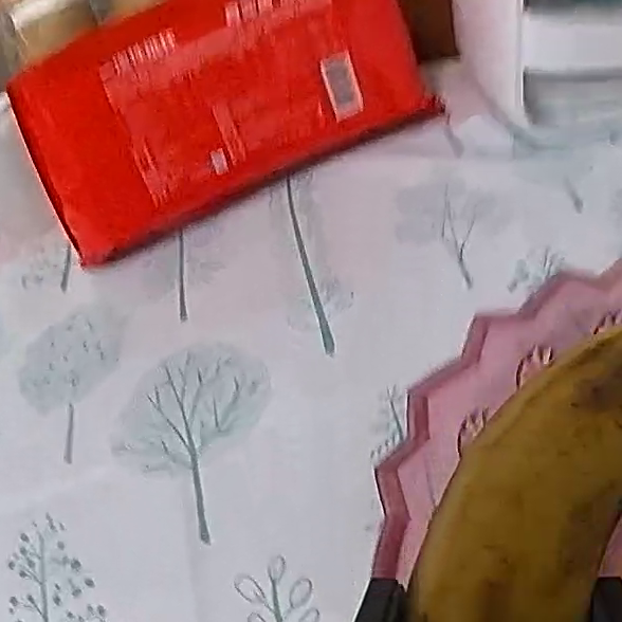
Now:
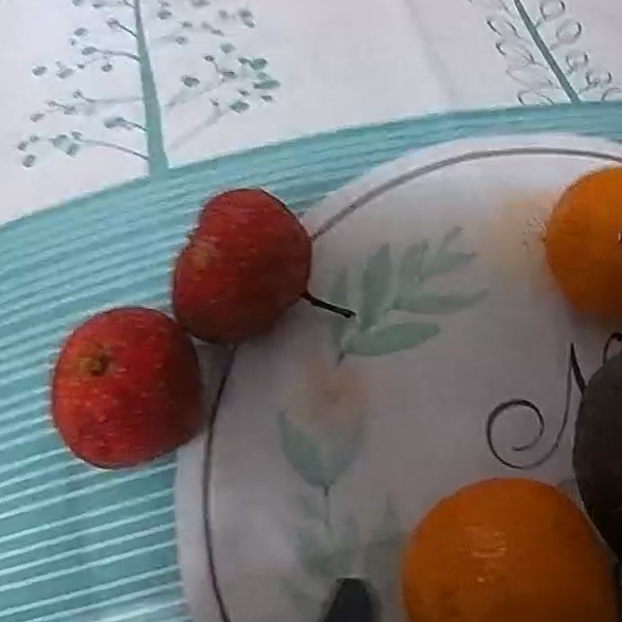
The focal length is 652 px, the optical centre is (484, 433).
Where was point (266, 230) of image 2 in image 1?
out of view
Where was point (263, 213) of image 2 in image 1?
out of view
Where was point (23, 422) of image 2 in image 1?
out of view
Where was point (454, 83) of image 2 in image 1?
out of view
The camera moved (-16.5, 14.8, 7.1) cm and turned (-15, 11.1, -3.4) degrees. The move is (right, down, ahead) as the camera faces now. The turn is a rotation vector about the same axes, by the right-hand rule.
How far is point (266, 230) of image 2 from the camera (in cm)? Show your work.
In image 1: out of view, so can't triangulate
Depth ≈ 12.1 cm
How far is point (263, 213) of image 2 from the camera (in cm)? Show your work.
In image 1: out of view, so can't triangulate
Depth ≈ 12.2 cm
